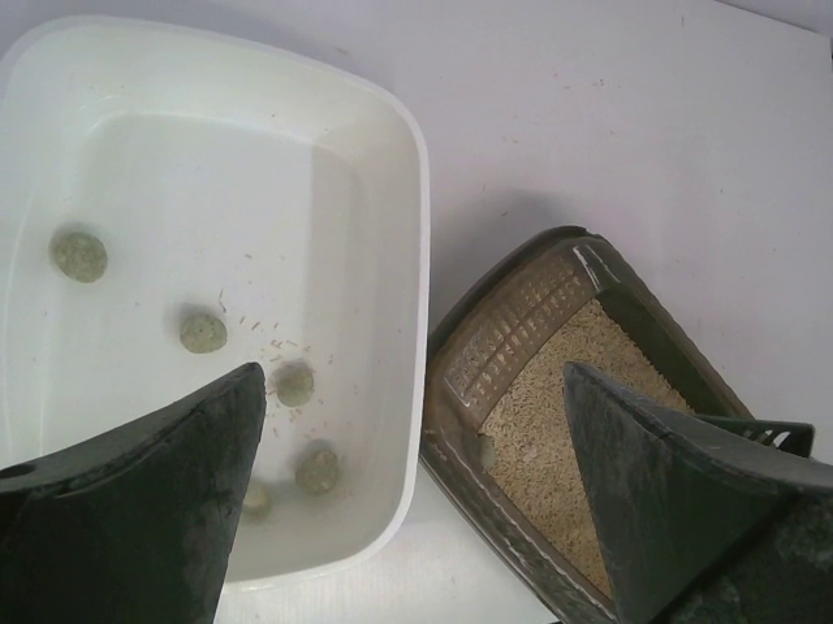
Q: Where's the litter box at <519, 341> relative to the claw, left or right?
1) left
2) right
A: 2
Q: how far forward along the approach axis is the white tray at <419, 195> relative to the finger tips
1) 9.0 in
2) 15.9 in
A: 1
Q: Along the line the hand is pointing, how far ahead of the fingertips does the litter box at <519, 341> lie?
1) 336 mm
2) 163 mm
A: 2
